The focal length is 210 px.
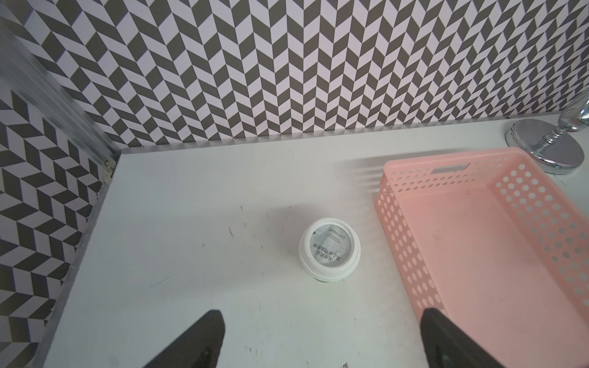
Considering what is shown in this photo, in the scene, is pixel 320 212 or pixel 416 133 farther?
pixel 416 133

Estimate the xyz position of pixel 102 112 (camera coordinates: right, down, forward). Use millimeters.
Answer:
(-362, -136, 360)

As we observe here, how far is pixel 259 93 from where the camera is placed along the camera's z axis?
38.7 cm

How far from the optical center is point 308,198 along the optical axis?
36.8 cm

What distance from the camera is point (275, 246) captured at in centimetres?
31.6

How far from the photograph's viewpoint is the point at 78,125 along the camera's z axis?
342 millimetres

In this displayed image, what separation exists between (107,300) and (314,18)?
0.468 metres

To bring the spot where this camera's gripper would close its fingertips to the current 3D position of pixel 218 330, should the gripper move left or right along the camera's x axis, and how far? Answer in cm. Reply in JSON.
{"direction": "left", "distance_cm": 4.0}

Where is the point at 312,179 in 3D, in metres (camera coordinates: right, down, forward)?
(0.005, -0.029, 0.392)

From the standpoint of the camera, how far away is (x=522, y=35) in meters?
0.393

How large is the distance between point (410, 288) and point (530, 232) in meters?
0.230

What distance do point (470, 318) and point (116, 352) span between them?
446mm

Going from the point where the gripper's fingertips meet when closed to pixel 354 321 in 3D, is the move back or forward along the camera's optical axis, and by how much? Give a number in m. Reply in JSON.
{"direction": "forward", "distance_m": 0.175}

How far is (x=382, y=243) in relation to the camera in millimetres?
329

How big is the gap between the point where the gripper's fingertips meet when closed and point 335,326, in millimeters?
203

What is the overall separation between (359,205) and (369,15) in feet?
0.934

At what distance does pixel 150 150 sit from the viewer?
41.9 cm

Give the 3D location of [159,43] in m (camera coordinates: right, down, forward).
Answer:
(-0.221, -0.208, 0.301)

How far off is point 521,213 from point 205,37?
1.842 feet

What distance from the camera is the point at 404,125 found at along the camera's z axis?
1.682 ft

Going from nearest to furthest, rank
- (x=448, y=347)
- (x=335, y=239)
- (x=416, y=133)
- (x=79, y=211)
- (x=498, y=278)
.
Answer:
(x=448, y=347) < (x=335, y=239) < (x=498, y=278) < (x=79, y=211) < (x=416, y=133)

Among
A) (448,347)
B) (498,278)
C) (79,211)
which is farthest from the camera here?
(79,211)

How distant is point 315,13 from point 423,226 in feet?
1.176

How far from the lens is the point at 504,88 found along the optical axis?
48.3 centimetres

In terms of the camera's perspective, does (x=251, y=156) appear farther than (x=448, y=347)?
Yes

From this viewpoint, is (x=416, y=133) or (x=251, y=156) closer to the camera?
(x=251, y=156)

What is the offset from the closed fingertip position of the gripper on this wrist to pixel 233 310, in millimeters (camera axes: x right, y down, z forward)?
(-100, 89, 172)
